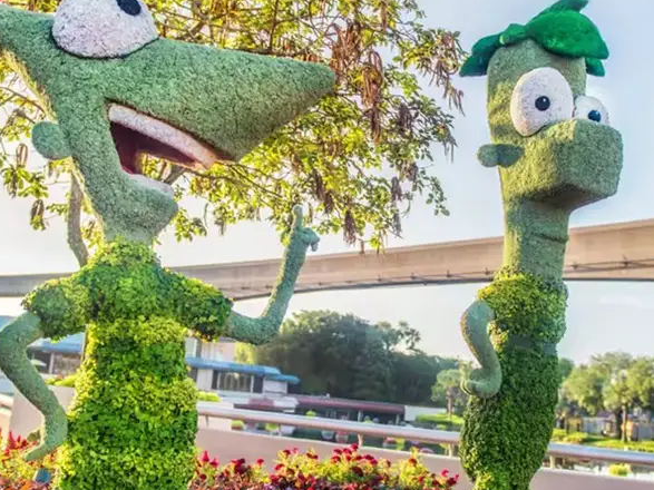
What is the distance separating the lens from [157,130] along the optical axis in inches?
152

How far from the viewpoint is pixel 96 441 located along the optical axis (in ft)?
11.1

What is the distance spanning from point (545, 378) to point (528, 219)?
1034 millimetres

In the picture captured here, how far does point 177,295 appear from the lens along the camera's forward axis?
3677 mm

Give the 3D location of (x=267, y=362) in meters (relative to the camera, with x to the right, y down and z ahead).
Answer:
(-3.80, 7.51, 49.44)

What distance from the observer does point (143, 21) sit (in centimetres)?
388

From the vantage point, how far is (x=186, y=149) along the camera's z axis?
3.99 metres

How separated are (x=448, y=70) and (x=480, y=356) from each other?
442 centimetres

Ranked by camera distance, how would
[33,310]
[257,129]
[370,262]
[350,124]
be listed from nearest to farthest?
[33,310], [257,129], [350,124], [370,262]

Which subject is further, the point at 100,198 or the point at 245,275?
the point at 245,275

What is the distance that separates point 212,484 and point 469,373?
2.45 metres

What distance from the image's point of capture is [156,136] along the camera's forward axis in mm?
3878

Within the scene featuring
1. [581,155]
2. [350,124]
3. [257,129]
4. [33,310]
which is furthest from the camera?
[350,124]

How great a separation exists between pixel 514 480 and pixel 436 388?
37.5 metres

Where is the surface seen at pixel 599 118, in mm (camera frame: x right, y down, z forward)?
(1796, -835, 5174)

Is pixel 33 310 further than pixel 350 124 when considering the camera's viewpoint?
No

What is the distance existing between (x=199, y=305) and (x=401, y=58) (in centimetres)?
561

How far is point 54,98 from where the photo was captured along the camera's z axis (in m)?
3.77

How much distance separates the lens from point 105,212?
372cm

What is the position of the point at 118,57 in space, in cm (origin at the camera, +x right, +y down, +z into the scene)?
(-104, -94, 381)

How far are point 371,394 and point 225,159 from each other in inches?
1490

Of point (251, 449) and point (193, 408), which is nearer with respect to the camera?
point (193, 408)

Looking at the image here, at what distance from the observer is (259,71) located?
3.95m
